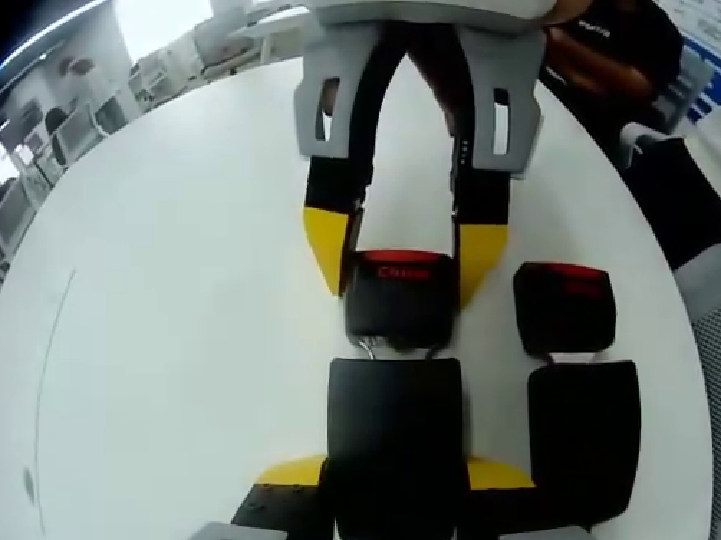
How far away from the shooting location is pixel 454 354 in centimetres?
13.6

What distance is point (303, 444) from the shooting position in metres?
0.12

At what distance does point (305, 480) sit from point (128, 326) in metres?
0.17

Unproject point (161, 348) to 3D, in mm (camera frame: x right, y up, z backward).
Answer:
(-124, -43, -154)

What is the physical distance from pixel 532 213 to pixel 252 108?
1.027 feet

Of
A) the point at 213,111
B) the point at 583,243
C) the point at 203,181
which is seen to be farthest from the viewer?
the point at 213,111

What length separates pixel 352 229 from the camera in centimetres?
13.4

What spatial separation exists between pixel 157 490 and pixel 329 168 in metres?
0.19

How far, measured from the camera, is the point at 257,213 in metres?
0.20

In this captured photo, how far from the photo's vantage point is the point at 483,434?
114mm

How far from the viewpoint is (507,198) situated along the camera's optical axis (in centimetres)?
11.1

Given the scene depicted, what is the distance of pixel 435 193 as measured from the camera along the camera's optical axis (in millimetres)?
195

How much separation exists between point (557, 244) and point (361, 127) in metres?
0.14

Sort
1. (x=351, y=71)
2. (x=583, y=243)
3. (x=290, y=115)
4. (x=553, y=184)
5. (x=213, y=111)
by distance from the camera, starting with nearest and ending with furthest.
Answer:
(x=351, y=71) < (x=583, y=243) < (x=553, y=184) < (x=290, y=115) < (x=213, y=111)

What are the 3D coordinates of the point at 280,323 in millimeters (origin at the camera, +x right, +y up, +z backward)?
(-42, -27, -154)

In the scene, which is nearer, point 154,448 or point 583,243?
point 154,448

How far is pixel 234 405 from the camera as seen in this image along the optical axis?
133 millimetres

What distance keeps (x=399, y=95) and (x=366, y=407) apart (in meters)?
0.30

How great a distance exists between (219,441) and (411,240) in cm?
15.3

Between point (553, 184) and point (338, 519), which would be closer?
point (338, 519)

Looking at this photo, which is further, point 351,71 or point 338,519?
point 351,71

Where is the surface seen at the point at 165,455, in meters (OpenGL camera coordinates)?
(-0.111, -0.095, -0.118)

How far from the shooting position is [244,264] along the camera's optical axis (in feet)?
0.59
